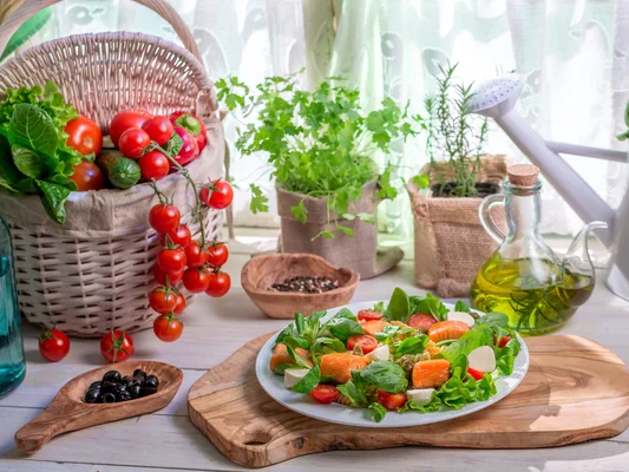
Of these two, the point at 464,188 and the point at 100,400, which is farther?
the point at 464,188

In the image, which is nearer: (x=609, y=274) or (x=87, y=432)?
(x=87, y=432)

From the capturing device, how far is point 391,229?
1.82m

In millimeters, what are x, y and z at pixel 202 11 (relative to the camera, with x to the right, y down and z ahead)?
(-214, -430, 1750)

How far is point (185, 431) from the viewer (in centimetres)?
117

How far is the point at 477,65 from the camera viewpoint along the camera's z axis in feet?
5.52

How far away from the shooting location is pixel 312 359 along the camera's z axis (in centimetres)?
118

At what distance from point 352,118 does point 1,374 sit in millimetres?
673

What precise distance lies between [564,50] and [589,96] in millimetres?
96

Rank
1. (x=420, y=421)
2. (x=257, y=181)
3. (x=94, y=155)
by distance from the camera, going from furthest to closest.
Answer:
(x=257, y=181), (x=94, y=155), (x=420, y=421)

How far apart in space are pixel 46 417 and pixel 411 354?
467mm

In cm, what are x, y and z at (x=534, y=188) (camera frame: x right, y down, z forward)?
(32, -7, 131)

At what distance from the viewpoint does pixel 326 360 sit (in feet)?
3.70

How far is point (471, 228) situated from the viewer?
1493mm

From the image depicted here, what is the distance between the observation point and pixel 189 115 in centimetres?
142

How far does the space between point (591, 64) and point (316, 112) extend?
530 mm

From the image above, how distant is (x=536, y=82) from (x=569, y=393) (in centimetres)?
69

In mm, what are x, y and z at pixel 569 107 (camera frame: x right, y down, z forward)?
(469, -235, 1673)

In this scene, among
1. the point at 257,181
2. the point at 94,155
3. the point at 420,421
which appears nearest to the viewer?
the point at 420,421

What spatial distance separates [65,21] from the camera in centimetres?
185

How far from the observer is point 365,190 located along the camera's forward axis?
1.55 meters

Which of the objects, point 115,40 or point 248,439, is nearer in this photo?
point 248,439

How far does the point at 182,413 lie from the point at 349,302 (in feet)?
1.31
